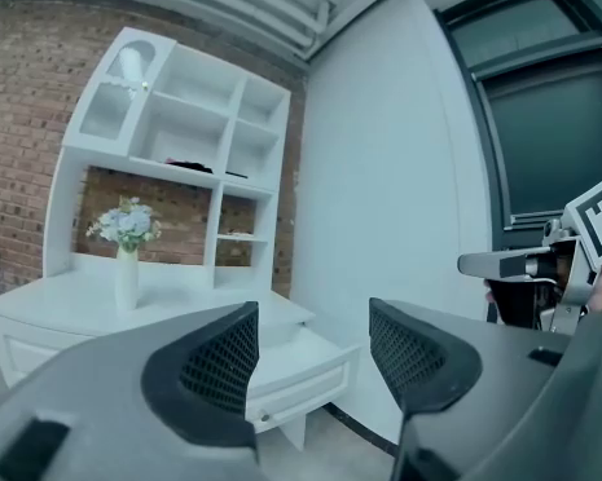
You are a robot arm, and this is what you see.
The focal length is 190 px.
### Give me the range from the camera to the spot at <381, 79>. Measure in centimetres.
79.3

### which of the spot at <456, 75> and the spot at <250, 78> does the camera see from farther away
spot at <250, 78>

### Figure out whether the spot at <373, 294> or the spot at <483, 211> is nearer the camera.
spot at <483, 211>

